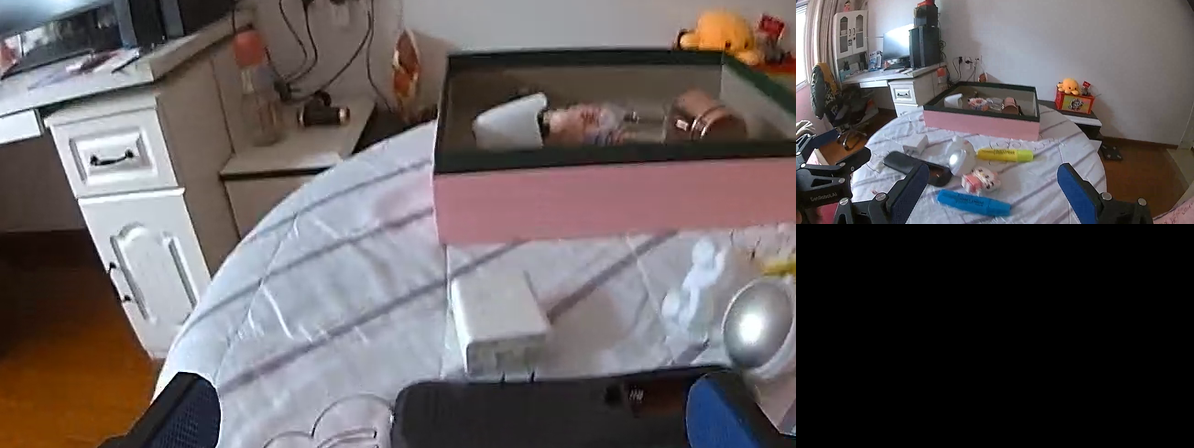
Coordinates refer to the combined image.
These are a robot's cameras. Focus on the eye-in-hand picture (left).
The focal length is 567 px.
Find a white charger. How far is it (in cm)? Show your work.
Pixel: (496, 320)
Endpoints: (455, 333), (545, 313)
Span in the image = √((545 − 455)² + (333 − 313)²) = 92 px
Physical span ≈ 4.1 cm
Depth = focal length × physical span / span in the image = 567 × 4.1 / 92 = 25.3 cm
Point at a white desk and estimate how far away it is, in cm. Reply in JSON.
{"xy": [132, 151], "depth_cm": 96.9}
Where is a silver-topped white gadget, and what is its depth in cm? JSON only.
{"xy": [763, 334], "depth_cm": 20.3}
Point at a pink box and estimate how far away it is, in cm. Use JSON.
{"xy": [645, 203], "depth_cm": 32.2}
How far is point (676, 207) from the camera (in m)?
0.323
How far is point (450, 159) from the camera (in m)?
0.316
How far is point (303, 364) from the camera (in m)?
0.252
